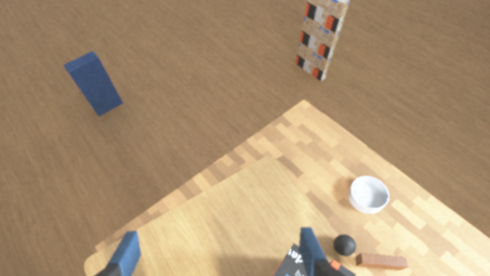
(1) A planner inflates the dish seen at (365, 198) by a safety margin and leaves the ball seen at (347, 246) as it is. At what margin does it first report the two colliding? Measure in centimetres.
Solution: 7
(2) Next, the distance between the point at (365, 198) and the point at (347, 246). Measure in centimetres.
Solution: 12
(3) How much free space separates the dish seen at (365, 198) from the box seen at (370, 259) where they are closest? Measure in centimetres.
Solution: 8
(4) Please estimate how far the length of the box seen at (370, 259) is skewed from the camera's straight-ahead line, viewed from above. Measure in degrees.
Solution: 86
